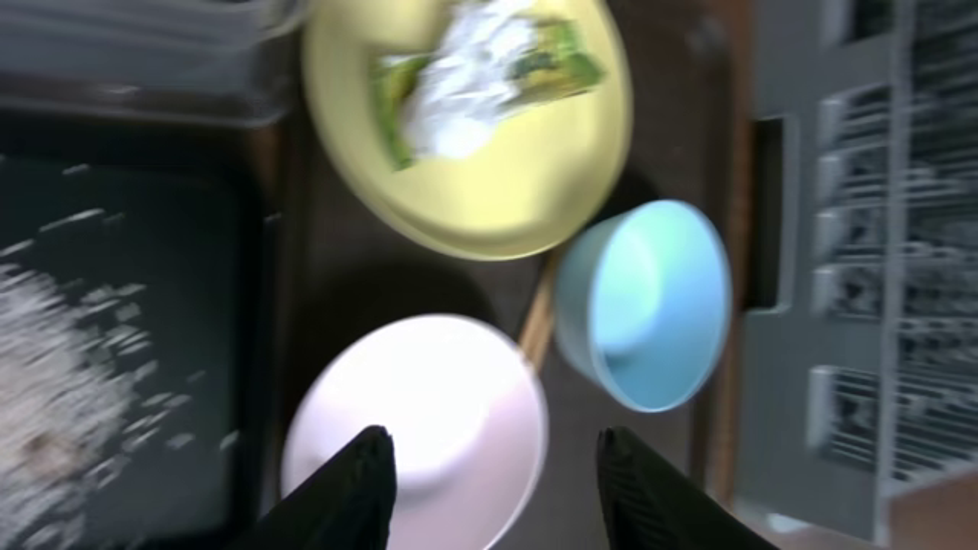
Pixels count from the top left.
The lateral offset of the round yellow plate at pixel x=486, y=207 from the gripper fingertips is 0.3 centimetres to the left.
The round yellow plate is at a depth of 27.9 centimetres.
